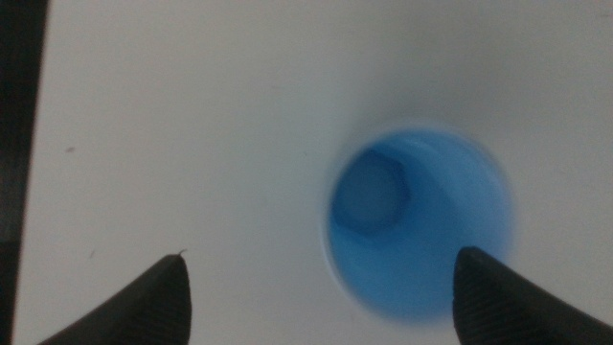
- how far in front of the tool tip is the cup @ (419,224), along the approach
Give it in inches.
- Estimated 3.8 inches.
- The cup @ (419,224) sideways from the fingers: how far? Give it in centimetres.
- 5.3 centimetres to the right, more or less.
